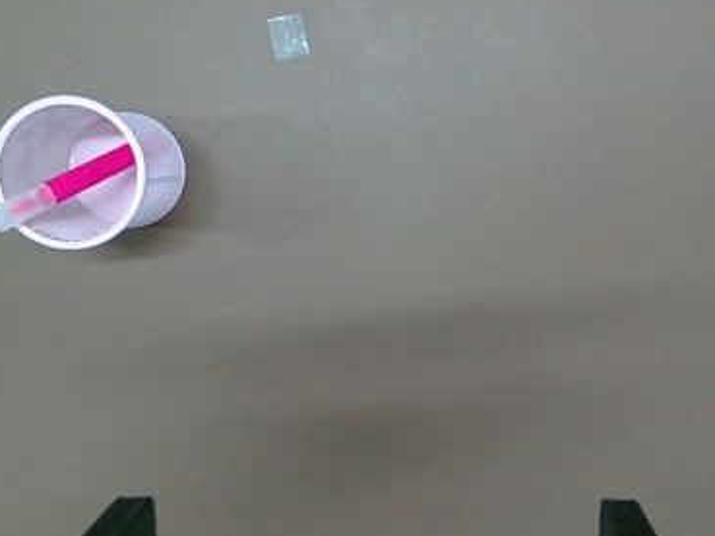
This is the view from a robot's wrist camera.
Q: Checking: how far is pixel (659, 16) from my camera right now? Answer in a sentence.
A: The camera sees pixel (659, 16) at a depth of 50.4cm.
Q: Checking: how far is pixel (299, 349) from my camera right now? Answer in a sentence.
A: The camera sees pixel (299, 349) at a depth of 55.7cm.
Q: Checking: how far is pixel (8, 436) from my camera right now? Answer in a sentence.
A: The camera sees pixel (8, 436) at a depth of 57.9cm.
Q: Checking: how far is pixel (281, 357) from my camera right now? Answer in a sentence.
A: The camera sees pixel (281, 357) at a depth of 55.9cm.
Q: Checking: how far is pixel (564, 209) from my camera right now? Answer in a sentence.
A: The camera sees pixel (564, 209) at a depth of 53.1cm.
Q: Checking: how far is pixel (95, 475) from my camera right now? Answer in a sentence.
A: The camera sees pixel (95, 475) at a depth of 58.1cm.
